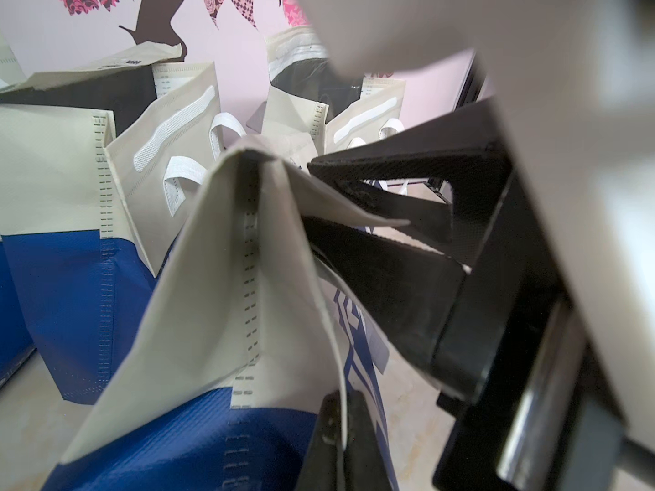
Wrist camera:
From the camera's viewpoint, is the spot at (80,1) closer in than the spot at (90,222)? Return JSON.
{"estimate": false}
Find the distance between the spot at (94,140) and the camera. [centimeters] Return JSON.
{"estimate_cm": 16.6}
Which has more distance from the camera: the spot at (304,54) or the spot at (85,336)? Return JSON.
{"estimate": "spot at (304,54)"}
What depth would a depth sensor at the camera report for the spot at (336,426)? [centimeters] Return JSON.
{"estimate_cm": 7.6}
From the spot at (336,426), how far is the spot at (94,140)? [centimeters] Return JSON.
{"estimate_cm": 18.1}
what depth is the spot at (72,192) at
[centimeters] Return JSON.
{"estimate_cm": 17.5}
Estimate the distance that separates the spot at (304,54) and the spot at (90,222). [centimeters] Return JSON.
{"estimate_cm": 25.2}
